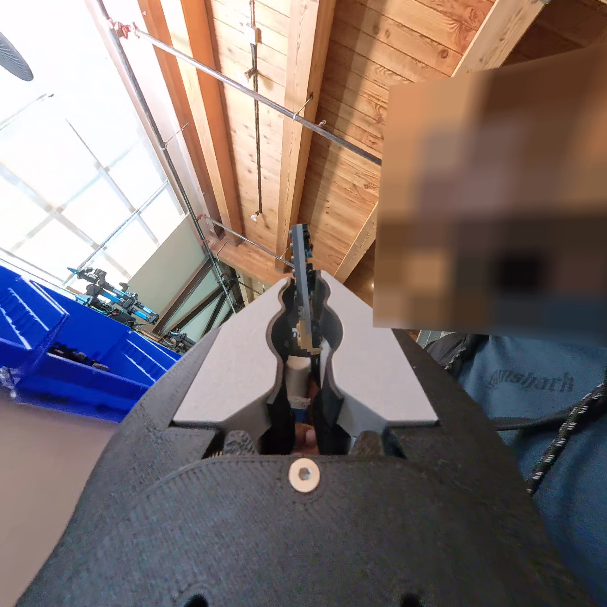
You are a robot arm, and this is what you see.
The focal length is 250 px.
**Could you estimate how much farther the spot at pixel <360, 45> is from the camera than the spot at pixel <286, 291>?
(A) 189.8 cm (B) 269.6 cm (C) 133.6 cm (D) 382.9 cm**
(A) 189.8 cm

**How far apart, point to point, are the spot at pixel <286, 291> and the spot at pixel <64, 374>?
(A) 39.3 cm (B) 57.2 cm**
(A) 39.3 cm

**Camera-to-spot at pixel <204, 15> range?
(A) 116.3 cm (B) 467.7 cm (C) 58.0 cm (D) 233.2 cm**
(D) 233.2 cm

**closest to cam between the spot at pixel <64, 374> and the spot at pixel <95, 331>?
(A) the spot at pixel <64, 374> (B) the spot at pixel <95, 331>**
(A) the spot at pixel <64, 374>

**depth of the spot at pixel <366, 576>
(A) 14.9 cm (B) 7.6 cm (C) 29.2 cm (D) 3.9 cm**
(D) 3.9 cm

